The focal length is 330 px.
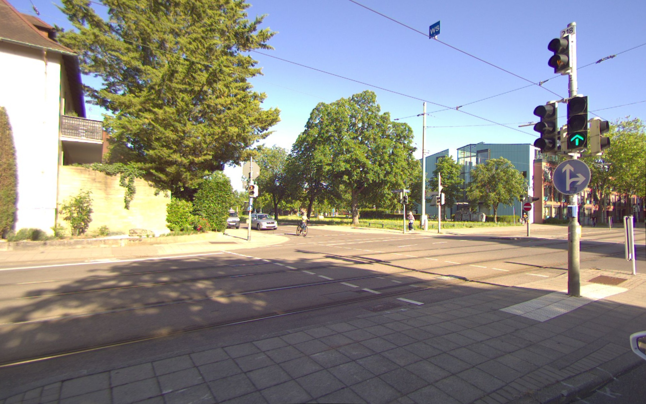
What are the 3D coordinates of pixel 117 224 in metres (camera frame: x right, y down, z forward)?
(-9.77, 0.88, 15.58)

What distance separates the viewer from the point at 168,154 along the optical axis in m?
14.9

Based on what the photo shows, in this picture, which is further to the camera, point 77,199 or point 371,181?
point 371,181

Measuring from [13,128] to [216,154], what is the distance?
26.1ft

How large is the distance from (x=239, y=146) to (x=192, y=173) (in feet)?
10.4

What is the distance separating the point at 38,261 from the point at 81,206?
560 cm

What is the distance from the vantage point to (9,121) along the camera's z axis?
12682mm

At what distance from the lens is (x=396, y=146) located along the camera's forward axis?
107ft

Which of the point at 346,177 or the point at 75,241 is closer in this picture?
the point at 75,241

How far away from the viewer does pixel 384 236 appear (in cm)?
2059

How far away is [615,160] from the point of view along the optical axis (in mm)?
51995

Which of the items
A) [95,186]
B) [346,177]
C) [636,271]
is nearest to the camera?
[636,271]

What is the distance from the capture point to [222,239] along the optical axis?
1601 centimetres

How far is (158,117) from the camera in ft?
48.8

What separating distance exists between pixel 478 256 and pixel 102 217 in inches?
626

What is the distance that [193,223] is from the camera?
57.9 ft

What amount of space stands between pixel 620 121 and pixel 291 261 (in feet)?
231

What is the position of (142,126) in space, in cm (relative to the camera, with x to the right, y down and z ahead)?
(-822, -337, 1488)

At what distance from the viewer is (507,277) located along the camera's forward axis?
7419mm

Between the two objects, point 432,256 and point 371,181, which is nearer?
point 432,256

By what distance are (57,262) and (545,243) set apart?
19.1m

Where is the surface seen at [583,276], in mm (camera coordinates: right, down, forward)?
(5814, 1553, 7475)

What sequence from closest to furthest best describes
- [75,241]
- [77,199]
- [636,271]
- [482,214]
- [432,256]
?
1. [636,271]
2. [432,256]
3. [75,241]
4. [77,199]
5. [482,214]
